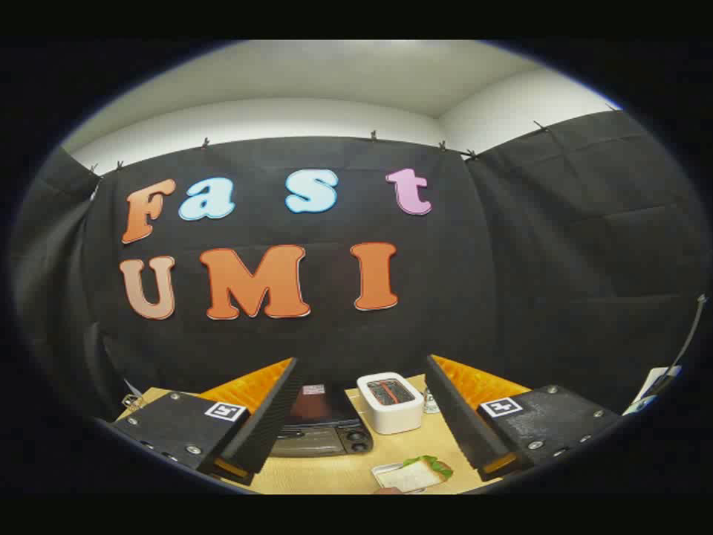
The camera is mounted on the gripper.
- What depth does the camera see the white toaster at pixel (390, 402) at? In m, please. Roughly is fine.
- 0.49 m.
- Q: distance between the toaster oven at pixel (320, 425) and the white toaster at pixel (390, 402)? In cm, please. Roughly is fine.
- 18 cm.
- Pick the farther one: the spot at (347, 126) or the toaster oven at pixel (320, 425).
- The spot at (347, 126).
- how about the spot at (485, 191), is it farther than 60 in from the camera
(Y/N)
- N.
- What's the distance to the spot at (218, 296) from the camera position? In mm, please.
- 786 mm.
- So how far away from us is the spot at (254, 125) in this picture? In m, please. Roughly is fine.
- 1.56 m.
